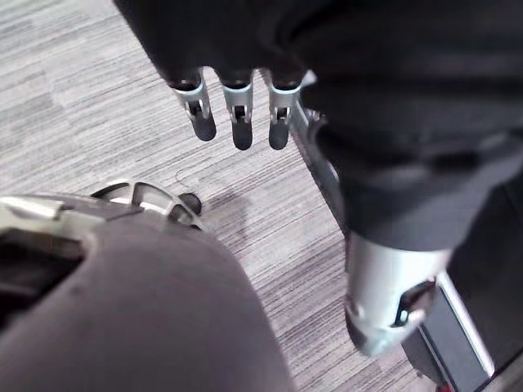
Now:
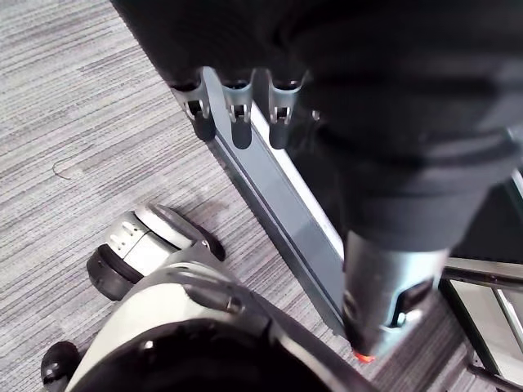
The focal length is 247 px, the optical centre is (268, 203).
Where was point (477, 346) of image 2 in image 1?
out of view
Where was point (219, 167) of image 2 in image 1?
[315, 185]
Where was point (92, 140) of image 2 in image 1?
[209, 153]
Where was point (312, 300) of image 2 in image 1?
hidden
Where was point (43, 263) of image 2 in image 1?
hidden
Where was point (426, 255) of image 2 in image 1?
on the gripper
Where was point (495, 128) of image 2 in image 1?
on the gripper
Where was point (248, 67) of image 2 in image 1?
on the gripper
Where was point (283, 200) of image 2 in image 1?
hidden
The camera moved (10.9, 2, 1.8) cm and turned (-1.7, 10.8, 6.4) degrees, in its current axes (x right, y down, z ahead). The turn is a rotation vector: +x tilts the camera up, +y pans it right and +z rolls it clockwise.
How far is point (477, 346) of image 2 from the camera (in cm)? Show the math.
Same point in image 1: out of view, so can't triangulate
Depth by eye ≈ 77.7 cm
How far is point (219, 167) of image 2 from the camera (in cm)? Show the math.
Same point in image 1: (315, 185)
Lens distortion: small
With the camera's turn undone = (315, 185) rotated by (1.7, -10.8, -6.4) degrees = (265, 175)
Parallax in x = 265 - 219 = 46 px
Pixels from centre = 265 - 268 = -3 px
Depth = (focal length * move right - pixels from centre * move ahead) / parallax = (247 * 10.9 - (-3) * 1.8) / 46 = (2692.3 - (-5.4)) / 46 = 2697.7 / 46 = 58.6 cm
